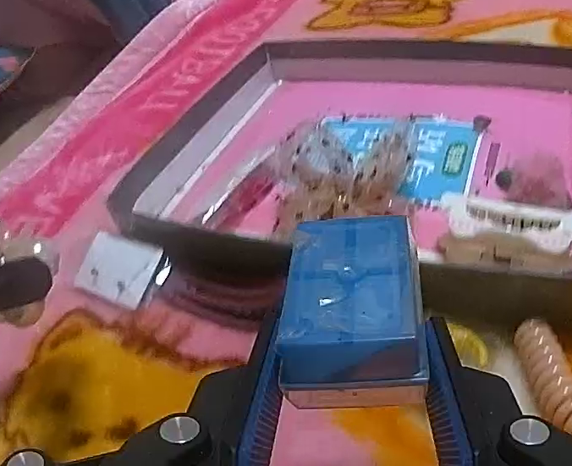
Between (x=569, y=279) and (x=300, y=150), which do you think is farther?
(x=300, y=150)

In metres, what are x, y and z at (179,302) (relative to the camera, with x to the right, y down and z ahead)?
(-0.060, 0.039, 0.285)

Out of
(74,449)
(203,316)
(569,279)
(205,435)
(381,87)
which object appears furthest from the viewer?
(381,87)

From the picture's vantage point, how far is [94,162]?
0.444m

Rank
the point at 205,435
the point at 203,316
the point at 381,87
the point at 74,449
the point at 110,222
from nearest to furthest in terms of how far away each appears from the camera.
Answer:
the point at 205,435 < the point at 74,449 < the point at 203,316 < the point at 110,222 < the point at 381,87

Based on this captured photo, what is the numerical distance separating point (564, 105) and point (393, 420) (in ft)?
0.880

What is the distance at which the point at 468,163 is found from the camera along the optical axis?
1.015 ft

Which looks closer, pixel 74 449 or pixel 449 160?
pixel 74 449

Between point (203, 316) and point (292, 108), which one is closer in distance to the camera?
point (203, 316)

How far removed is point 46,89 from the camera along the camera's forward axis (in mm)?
643

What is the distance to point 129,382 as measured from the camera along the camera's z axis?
0.834 feet

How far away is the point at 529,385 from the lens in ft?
0.652

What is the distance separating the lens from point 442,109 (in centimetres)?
36.6

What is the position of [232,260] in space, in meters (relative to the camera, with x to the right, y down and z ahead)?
(-0.029, 0.015, 0.277)

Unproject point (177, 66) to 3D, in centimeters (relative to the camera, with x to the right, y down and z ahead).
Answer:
(-12.4, -18.1, 54.7)

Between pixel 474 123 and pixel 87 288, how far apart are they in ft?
0.927

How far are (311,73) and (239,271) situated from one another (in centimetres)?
23.3

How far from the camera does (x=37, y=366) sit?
0.901 ft

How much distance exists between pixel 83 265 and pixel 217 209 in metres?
0.100

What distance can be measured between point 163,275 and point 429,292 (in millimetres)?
152

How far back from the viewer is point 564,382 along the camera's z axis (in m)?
0.182

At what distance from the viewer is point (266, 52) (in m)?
0.448

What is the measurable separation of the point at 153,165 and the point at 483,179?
0.220 meters
